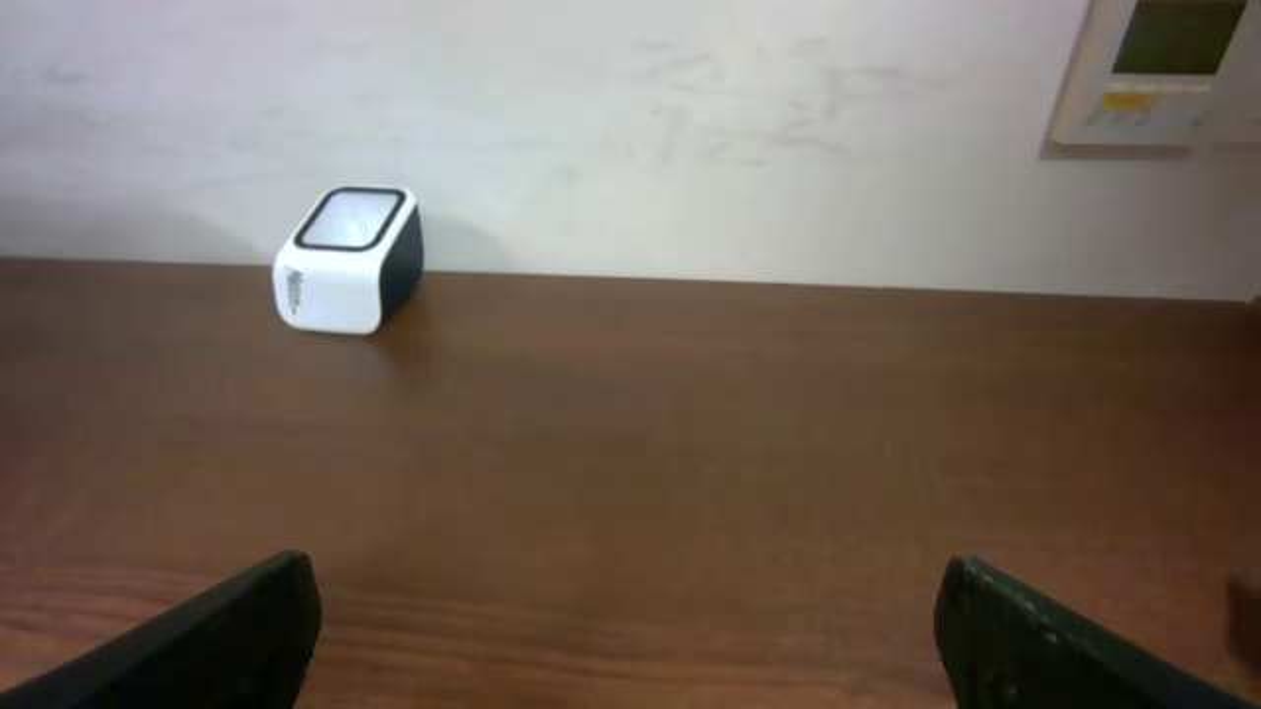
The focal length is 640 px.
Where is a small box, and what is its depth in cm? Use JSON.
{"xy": [349, 260], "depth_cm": 49.7}
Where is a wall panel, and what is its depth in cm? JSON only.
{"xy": [1163, 69], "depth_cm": 50.3}
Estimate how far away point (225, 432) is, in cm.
40.1
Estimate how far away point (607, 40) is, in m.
0.533
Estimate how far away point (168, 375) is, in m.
0.458
